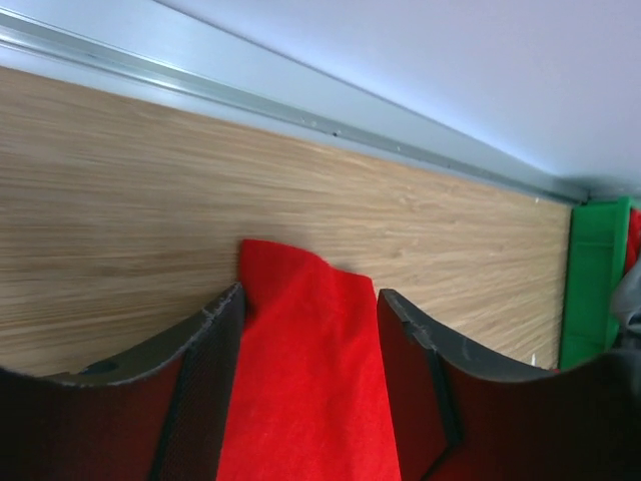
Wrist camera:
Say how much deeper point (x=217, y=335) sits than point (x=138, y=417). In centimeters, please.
4.7 centimetres

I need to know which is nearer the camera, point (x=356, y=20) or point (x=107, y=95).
point (x=107, y=95)

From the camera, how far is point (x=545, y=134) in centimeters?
30.6 centimetres

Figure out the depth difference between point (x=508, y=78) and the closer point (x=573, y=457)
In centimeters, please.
16.0 centimetres

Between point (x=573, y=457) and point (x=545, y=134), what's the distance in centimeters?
32.2 centimetres

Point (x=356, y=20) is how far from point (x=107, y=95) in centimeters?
9.3 centimetres

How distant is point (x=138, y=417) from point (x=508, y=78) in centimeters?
22.1 centimetres

